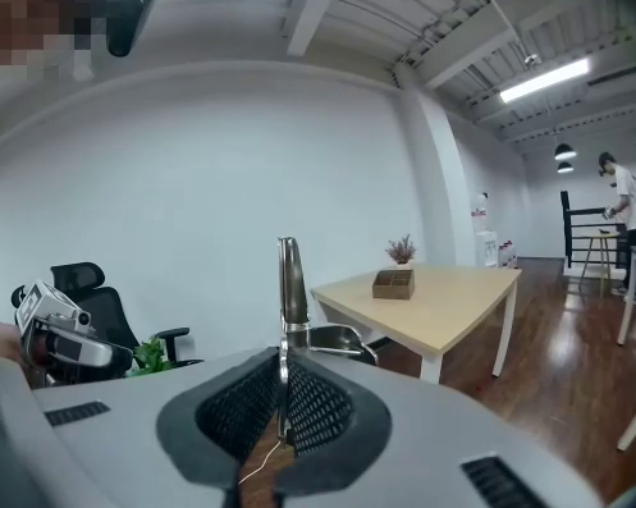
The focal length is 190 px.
Prompt: Determine whether the point at (439, 232) is located at a distance greater than 200 inches from the camera.
A) Yes
B) No
Response: B

Prompt: Determine whether the point at (390, 85) is located at a distance greater than 100 inches from the camera.
A) Yes
B) No
Response: B

Prompt: Determine whether the point at (178, 243) is located at a distance greater than 81 inches from the camera.
A) Yes
B) No
Response: B

Prompt: Determine whether the point at (128, 213) is located at a distance greater than 10 inches from the camera.
A) No
B) Yes
Response: B

Prompt: Determine whether the point at (138, 274) is located at a distance greater than 20 inches from the camera.
A) No
B) Yes
Response: B

Prompt: Determine whether the point at (188, 237) is located at a distance greater than 80 inches from the camera.
A) Yes
B) No
Response: B

Prompt: Please give distance of the point at (178, 243) from the point at (138, 274).
A) 13.0 inches
B) 7.1 inches
Response: A

Prompt: In this picture, how far from the camera is the point at (348, 216)?
A) 59.0 inches
B) 28.8 inches
Response: A

